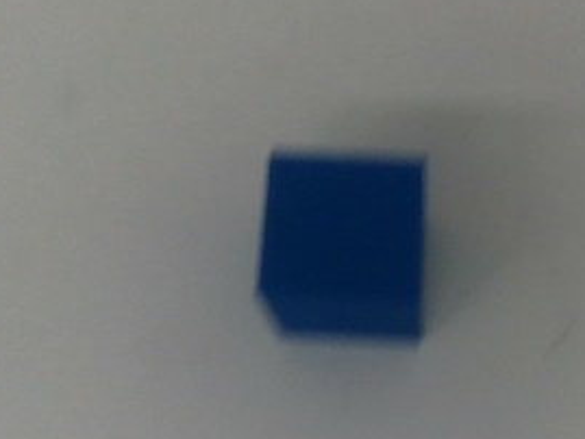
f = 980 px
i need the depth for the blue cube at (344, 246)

approximately 29.7 cm

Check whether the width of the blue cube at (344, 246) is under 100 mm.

yes

